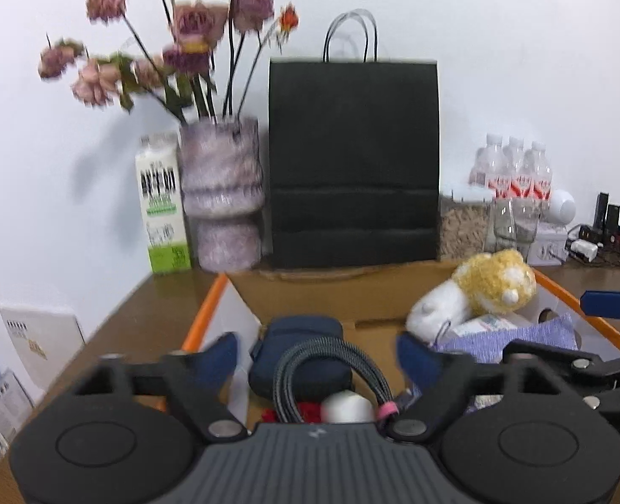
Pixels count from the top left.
Camera distance of the orange-edged cardboard box at (212, 306)? No need to be exact. Tell me briefly.
Maybe 25cm.
What's the distance to the white round cap at (347, 407) from the camera position? No need to be exact. Tell me briefly.
The white round cap at (347, 407) sits about 18cm away.
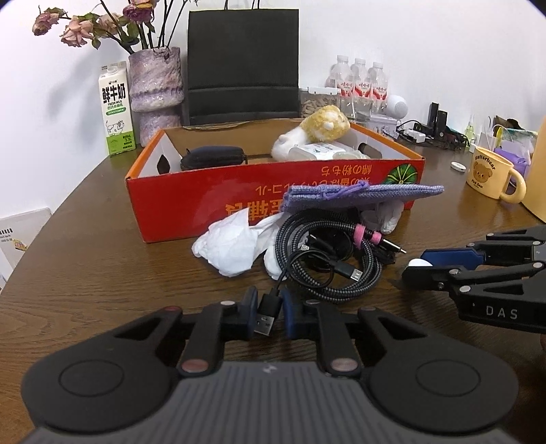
Camera distance of the purple knitted pouch at (361, 196)? No need to be exact. Tell me briefly.
Maybe 19cm.
What's the distance to the milk carton at (115, 109) from the camera position? No need to be exact. Tell me briefly.
The milk carton at (115, 109) sits about 48cm away.
